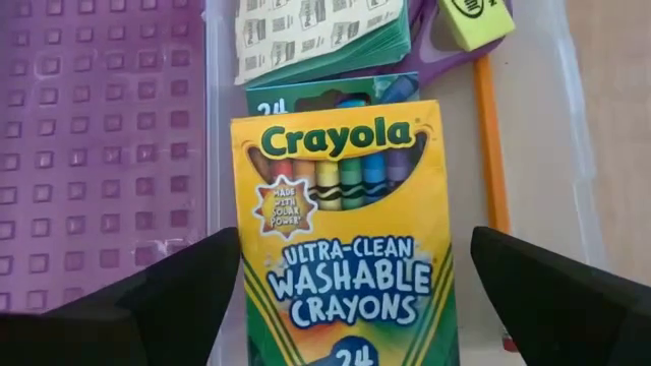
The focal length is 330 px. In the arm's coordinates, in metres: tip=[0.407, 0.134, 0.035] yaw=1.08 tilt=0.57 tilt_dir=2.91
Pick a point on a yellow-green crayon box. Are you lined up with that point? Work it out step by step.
Yellow-green crayon box: at (349, 275)
Where the gripper would land: (358, 244)
Offset right in the picture: about -0.002 m
Offset up in the picture: about -0.010 m
Picture right, in the arm's axes = (cos(yaw), sin(yaw)) = (cos(1.08), sin(1.08)) = (0.471, 0.882)
Picture up, in the arm's axes = (-sin(yaw), cos(yaw)) = (-0.882, 0.471)
Move = offset right * picture right + offset up * picture up = -0.002 * (0.471, 0.882) + (-0.010) * (-0.882, 0.471) = (0.008, -0.006) m
Goal = tip + move = (0.407, 0.134) + (0.008, -0.006) = (0.415, 0.128) m
Distance to move = sqrt(0.008^2 + (-0.006)^2) = 0.010 m
Lined up (within 0.02 m)? 0.010 < 0.02, so yes
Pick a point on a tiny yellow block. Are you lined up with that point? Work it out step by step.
Tiny yellow block: at (480, 19)
Where the gripper would land: (358, 244)
Offset right in the picture: about 0.047 m
Offset up in the picture: about 0.083 m
Picture right, in the arm's axes = (cos(yaw), sin(yaw)) = (cos(1.08), sin(1.08)) = (0.471, 0.882)
Picture up, in the arm's axes = (-sin(yaw), cos(yaw)) = (-0.882, 0.471)
Move = offset right * picture right + offset up * picture up = 0.047 * (0.471, 0.882) + 0.083 * (-0.882, 0.471) = (-0.051, 0.081) m
Goal = tip + move = (0.407, 0.134) + (-0.051, 0.081) = (0.356, 0.215) m
Distance to move = sqrt((-0.051)^2 + 0.081^2) = 0.096 m
Lined up (within 0.02 m)? 0.096 >= 0.02, so no
